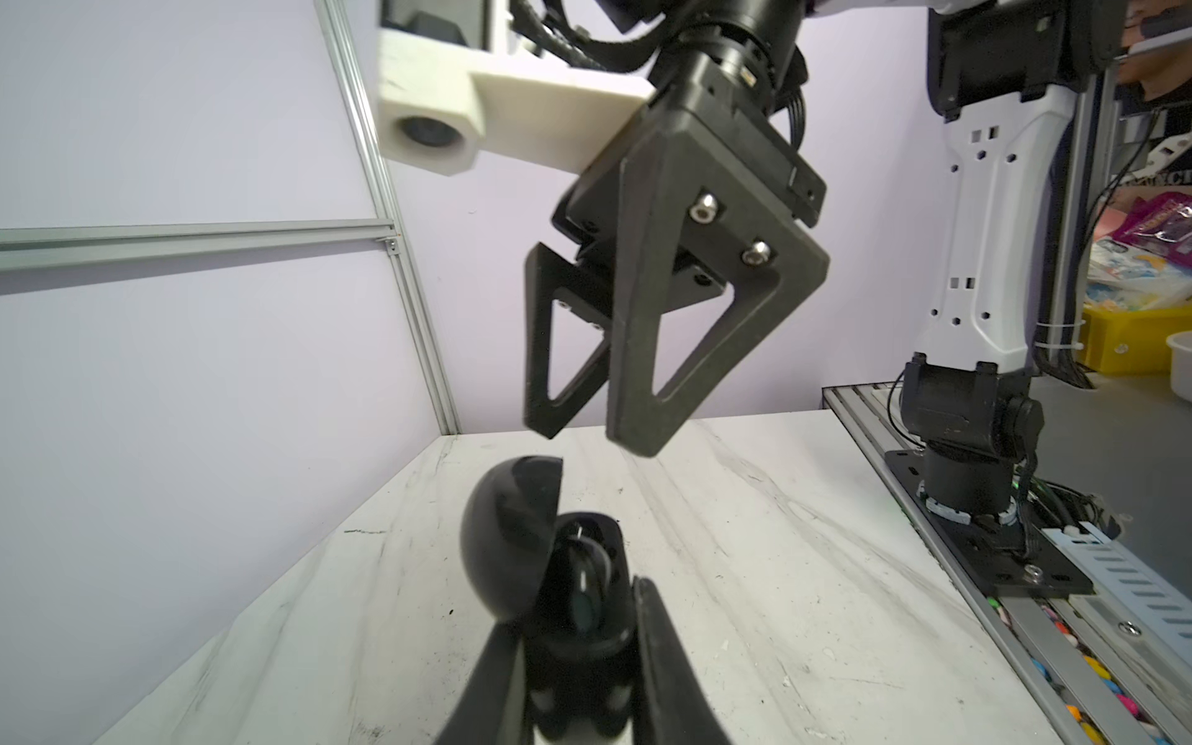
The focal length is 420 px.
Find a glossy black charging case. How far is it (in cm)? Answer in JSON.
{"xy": [510, 536], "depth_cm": 8.3}
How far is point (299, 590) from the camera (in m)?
0.490
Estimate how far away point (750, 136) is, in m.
0.122
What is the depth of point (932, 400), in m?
0.373
